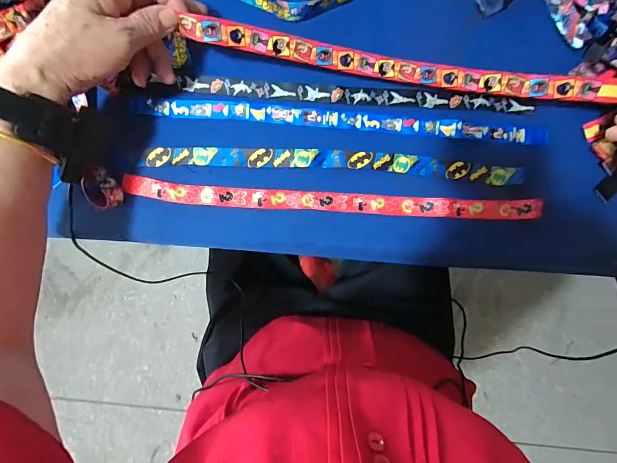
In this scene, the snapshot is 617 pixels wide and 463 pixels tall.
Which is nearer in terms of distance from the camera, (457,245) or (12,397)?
(12,397)

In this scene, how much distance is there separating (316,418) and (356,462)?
0.036 meters

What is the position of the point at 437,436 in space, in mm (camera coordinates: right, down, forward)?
(88, 140, 229)

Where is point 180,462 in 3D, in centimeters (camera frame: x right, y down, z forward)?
(-9.1, 16.3, 23.6)

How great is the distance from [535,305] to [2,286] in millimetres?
1354

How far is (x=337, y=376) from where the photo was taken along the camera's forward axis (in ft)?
0.899

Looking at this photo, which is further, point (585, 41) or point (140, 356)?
point (140, 356)

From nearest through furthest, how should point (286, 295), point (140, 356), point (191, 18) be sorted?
1. point (191, 18)
2. point (286, 295)
3. point (140, 356)

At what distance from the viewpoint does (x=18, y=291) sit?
0.262 m

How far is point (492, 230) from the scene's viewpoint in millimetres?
376

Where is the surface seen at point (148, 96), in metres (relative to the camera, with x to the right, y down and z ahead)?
(-0.169, -0.143, 0.359)

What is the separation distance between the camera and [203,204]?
0.361 m

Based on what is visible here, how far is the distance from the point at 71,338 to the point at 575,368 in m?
1.629

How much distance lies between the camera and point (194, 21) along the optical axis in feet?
1.003

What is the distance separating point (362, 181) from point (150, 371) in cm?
103.1

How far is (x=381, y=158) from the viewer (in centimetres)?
36.6

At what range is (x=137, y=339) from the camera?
1070 mm

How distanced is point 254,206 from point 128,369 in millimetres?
997

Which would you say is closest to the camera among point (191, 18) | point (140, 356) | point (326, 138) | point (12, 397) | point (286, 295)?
point (12, 397)

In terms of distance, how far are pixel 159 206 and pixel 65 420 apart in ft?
3.791

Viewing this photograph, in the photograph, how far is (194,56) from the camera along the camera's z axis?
362 millimetres

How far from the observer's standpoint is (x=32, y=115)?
1.166ft

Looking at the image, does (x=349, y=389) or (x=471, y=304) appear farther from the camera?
(x=471, y=304)
